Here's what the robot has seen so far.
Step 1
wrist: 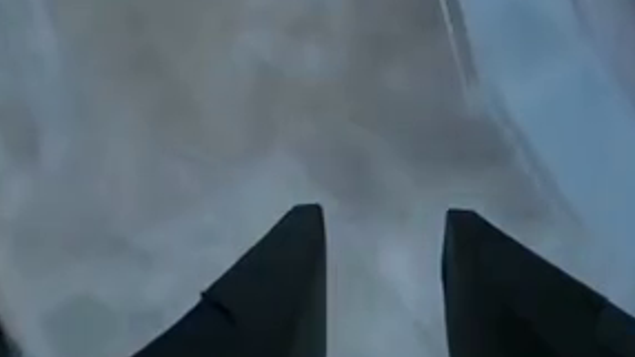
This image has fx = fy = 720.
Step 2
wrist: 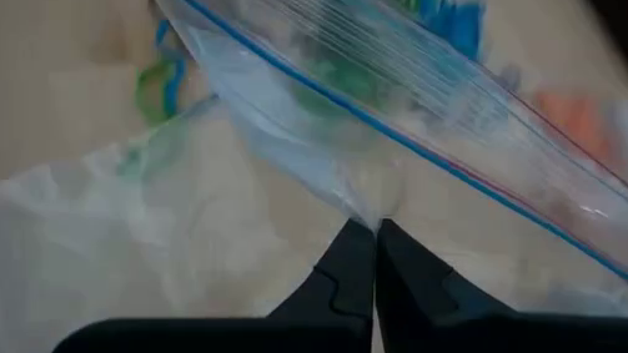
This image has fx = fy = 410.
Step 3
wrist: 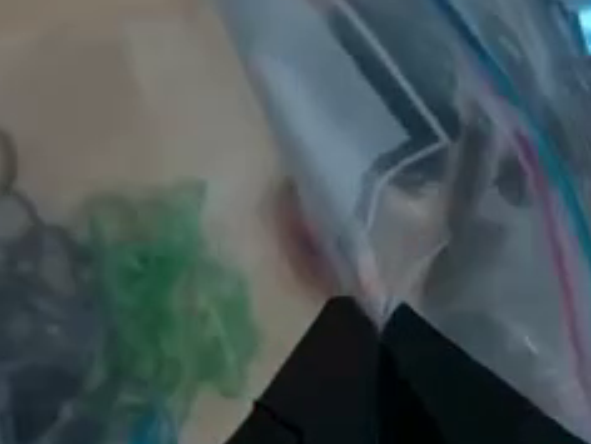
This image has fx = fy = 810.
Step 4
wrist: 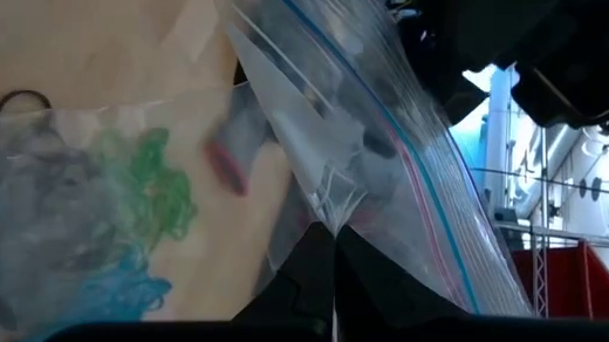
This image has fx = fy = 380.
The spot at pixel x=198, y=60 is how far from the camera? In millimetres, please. 370
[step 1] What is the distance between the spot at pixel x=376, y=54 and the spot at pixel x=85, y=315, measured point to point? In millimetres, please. 92
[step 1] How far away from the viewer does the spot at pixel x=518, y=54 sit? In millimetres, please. 143
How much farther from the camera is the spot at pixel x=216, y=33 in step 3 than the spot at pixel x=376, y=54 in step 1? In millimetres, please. 236
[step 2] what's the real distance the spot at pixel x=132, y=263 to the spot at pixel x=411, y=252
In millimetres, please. 160
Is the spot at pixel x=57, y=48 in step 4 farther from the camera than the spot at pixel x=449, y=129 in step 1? yes
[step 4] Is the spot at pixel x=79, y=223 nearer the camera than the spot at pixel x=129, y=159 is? yes
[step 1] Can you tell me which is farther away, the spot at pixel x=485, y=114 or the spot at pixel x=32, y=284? spot at pixel x=32, y=284
